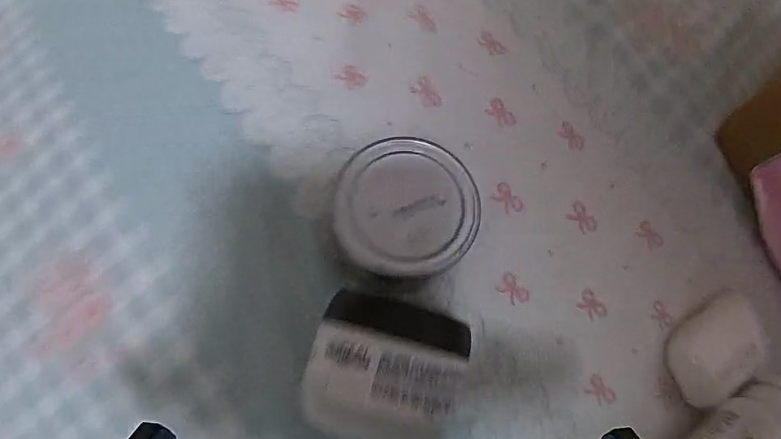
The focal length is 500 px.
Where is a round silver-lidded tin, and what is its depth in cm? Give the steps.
Position in the image: (405, 206)
Opposite edges: (332, 208), (479, 208)
Apparent size = 479 - 332 = 147 px
Actual size ~ 5.2 cm
Distance = focal length * actual size / apparent size = 500 * 5.2 / 147 = 17.7 cm
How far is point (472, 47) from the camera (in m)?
0.222
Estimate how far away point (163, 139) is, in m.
0.206
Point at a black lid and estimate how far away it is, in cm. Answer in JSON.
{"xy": [399, 321], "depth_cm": 15.7}
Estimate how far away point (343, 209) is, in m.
0.171
